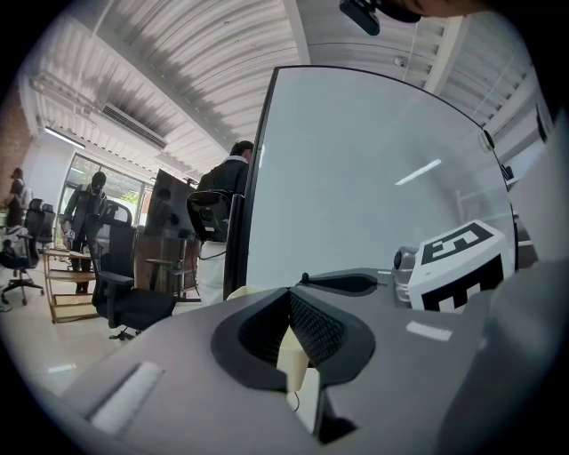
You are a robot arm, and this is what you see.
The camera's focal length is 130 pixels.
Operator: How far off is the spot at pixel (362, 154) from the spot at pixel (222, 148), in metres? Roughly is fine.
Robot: 2.6 m
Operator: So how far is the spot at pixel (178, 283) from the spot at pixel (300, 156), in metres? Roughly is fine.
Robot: 2.1 m
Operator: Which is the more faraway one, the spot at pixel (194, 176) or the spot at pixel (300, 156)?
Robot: The spot at pixel (194, 176)
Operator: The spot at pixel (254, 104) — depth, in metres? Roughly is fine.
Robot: 1.4 m
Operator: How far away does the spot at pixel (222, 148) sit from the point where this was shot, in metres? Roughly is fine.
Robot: 2.1 m
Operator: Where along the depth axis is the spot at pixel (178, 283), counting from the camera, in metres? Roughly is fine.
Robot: 1.4 m
